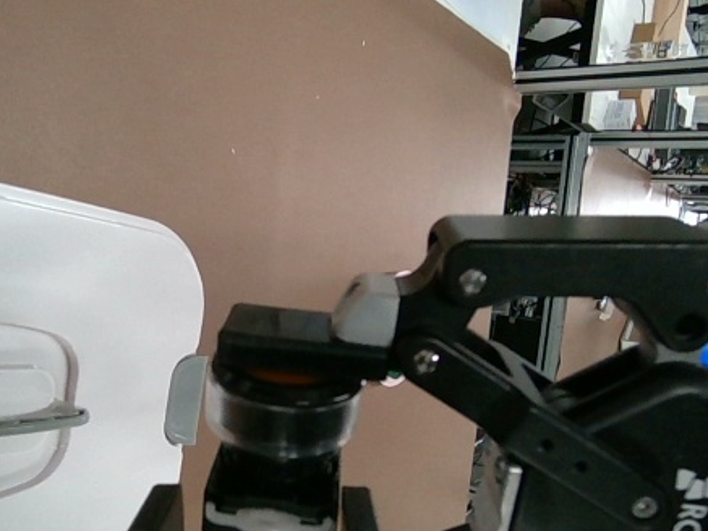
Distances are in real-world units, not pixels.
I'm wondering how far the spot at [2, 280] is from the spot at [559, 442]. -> 290 millimetres
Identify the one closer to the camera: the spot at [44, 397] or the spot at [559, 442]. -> The spot at [559, 442]
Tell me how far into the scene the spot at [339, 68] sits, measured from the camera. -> 814 millimetres
